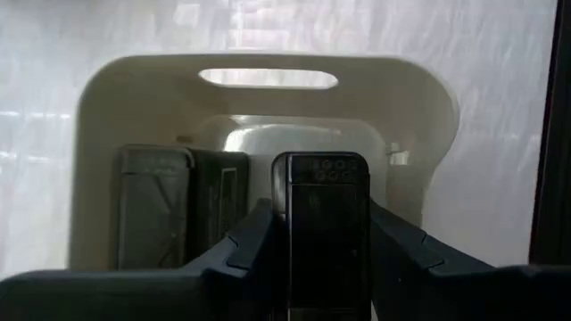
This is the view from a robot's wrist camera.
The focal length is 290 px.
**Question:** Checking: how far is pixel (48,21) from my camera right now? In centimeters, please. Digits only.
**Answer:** 20.5

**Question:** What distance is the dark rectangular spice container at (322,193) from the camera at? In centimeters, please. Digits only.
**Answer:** 8.7

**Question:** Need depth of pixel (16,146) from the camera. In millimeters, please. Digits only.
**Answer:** 207

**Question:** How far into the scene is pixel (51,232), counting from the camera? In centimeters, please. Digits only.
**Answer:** 20.3

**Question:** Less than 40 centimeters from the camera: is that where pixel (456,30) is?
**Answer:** yes

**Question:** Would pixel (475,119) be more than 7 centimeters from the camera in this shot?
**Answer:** yes

